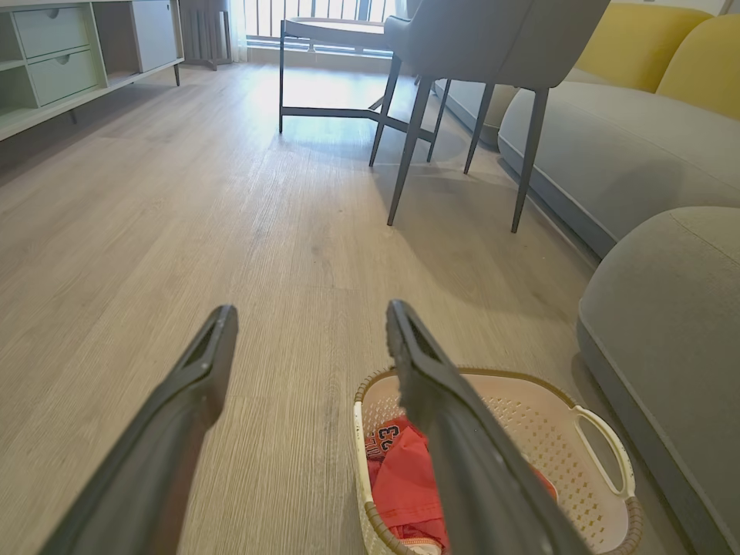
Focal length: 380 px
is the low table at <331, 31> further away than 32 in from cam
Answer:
Yes.
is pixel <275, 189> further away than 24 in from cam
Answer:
Yes.
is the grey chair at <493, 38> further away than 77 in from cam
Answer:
No.
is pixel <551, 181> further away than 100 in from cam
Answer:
No.
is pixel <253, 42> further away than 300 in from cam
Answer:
No.
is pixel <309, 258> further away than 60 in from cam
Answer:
No.
